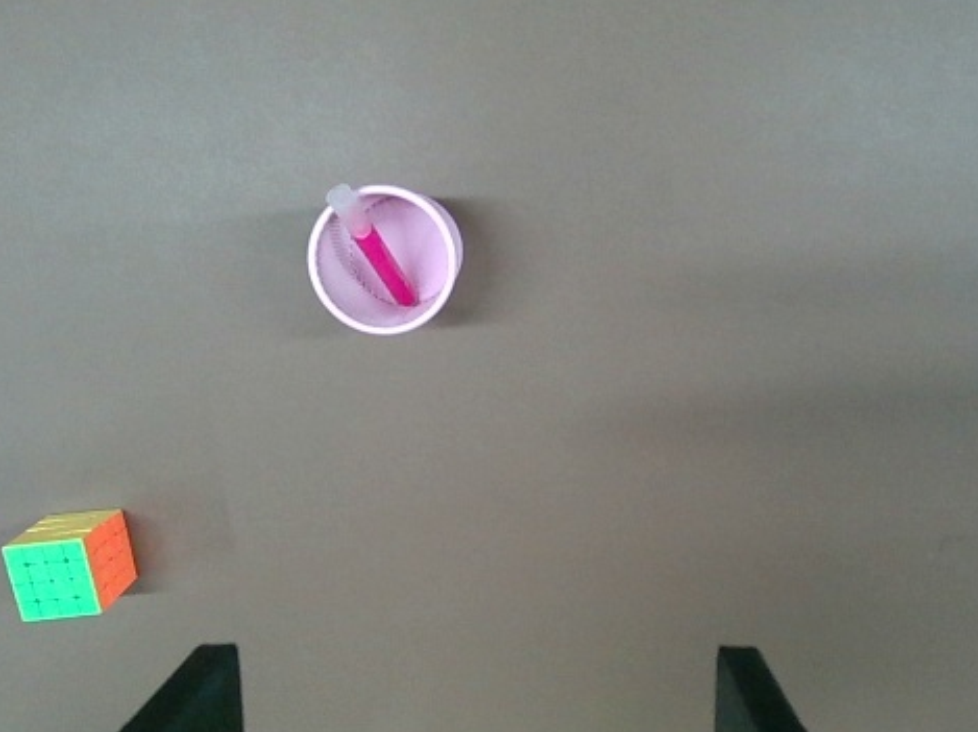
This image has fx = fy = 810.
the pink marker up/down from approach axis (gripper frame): up 11.3 centimeters
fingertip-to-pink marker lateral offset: left 8.4 centimeters
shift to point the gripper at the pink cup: left 11.8 centimeters / up 10.1 centimeters
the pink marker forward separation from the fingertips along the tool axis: 37.7 centimeters
